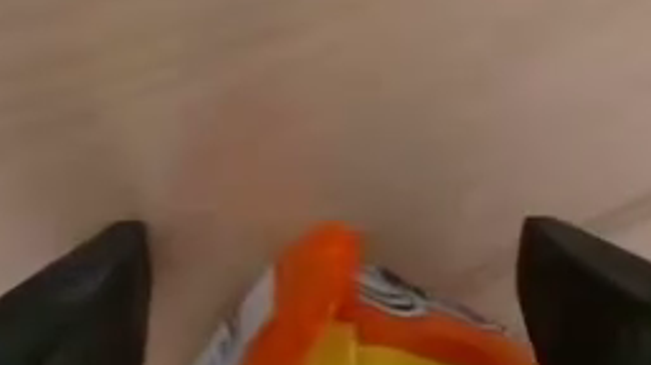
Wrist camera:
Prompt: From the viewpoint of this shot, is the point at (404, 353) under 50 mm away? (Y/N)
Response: N.

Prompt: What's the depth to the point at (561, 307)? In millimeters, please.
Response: 98 mm.

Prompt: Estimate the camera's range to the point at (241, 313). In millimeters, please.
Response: 108 mm.

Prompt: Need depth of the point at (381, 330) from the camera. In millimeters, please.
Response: 97 mm.

